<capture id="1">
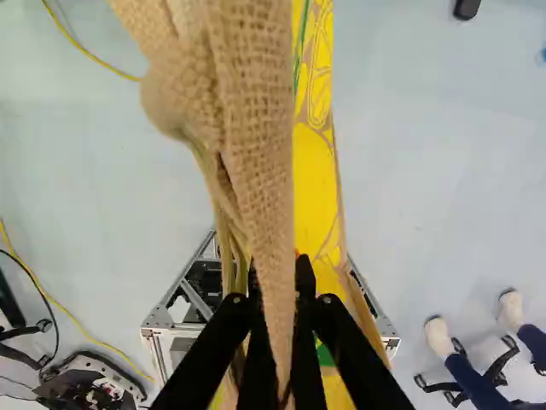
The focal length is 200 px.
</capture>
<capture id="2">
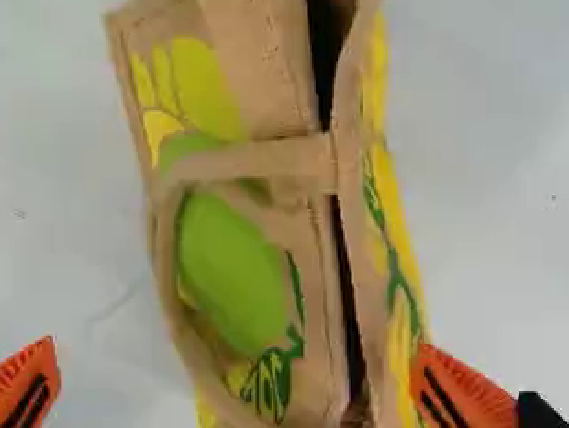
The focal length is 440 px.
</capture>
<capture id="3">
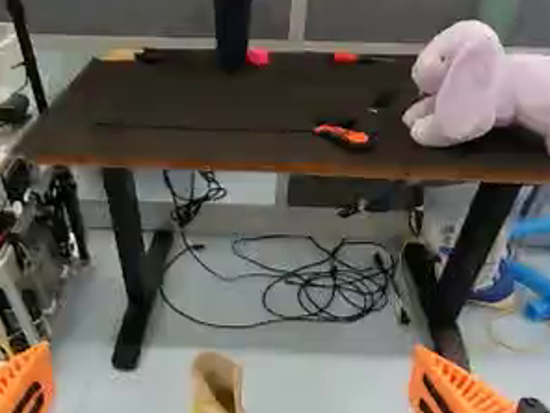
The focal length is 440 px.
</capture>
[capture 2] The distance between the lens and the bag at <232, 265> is 31cm.
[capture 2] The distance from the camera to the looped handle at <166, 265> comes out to 38cm.
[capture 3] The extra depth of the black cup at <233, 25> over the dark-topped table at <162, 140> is 27cm.
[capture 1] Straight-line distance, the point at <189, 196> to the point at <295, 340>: 91cm.
